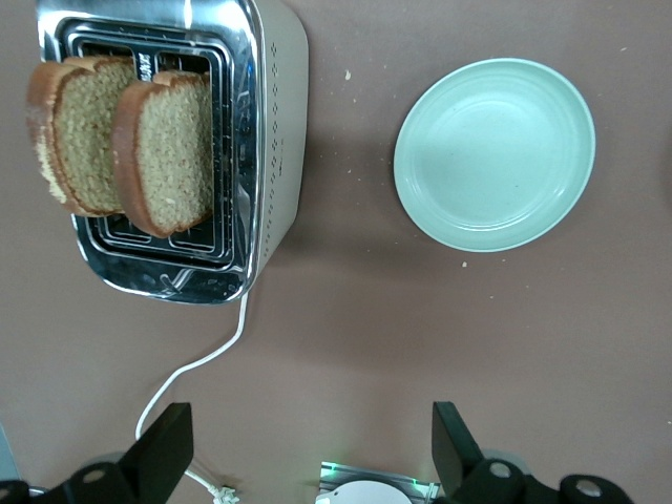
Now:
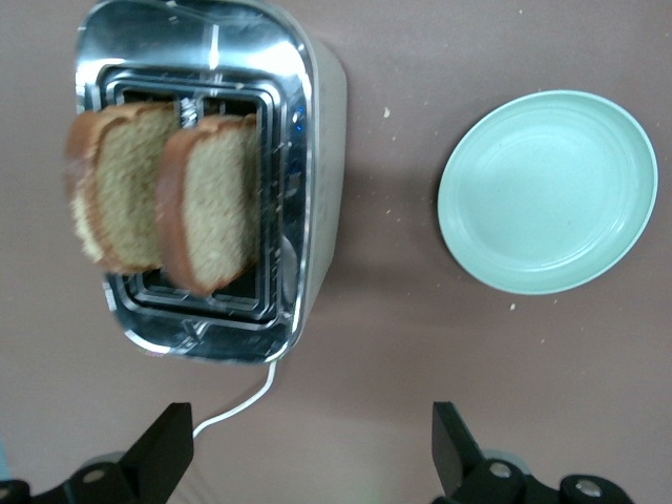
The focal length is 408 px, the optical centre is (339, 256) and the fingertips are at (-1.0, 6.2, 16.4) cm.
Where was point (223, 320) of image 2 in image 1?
[183, 264]
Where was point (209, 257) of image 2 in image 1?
[166, 202]
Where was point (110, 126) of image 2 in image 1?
[70, 76]
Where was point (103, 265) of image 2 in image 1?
[68, 208]
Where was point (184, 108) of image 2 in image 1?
[141, 63]
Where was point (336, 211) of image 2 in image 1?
[298, 169]
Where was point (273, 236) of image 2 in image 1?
[227, 186]
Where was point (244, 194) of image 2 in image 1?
[200, 147]
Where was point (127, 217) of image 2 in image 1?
[89, 164]
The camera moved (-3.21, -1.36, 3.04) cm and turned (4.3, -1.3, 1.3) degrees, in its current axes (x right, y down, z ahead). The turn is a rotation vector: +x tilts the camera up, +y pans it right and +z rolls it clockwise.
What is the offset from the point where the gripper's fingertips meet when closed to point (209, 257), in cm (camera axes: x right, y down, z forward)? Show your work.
Same point in image 1: (166, 202)
Lens distortion: small
With the camera's turn undone = (166, 202) rotated by (-4.3, 1.3, -1.3) degrees = (177, 237)
Shift in x = 177 - 209 = -32 px
Pixels from centre = 177 - 339 = -162 px
Depth = (focal length * move right - pixels from centre * move ahead) / shift = (408 * (-3.21) - (-162) * 3.04) / (-32) = (-1309.68 - (-492.48)) / (-32) = -817.2 / (-32) = 25.5 cm
Right of the camera = (x - centre x) * depth / focal length = (209 - 339) * 25.5 / 408 = -8.1 cm
Down from the camera = (y - centre y) * depth / focal length = (257 - 256) * 25.5 / 408 = 0.1 cm
From the fingertips = (right, down, depth) - fingertips = (-8.1, 0.1, 25.5) - (-1.0, 6.2, 16.4) = (-7.1, -6.1, 9.1) cm
Would the fingertips close on that exact spot? no
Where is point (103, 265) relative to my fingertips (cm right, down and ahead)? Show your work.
Same point in image 1: (68, 208)
Lens distortion: small
With the camera's turn undone = (68, 208) rotated by (-4.3, 1.3, -1.3) degrees = (82, 245)
Shift in x = 82 - 103 = -21 px
Pixels from centre = 82 - 339 = -257 px
Depth = (focal length * move right - pixels from centre * move ahead) / shift = (408 * (-3.21) - (-257) * 3.04) / (-21) = (-1309.68 - (-781.28)) / (-21) = -528.4 / (-21) = 25.2 cm
Right of the camera ≈ -14.8 cm
Down from the camera ≈ 0.6 cm
From the fingertips = (right, down, depth) - fingertips = (-14.8, 0.6, 25.2) - (-1.0, 6.2, 16.4) = (-13.8, -5.6, 8.8) cm
Would the fingertips close on that exact spot? no
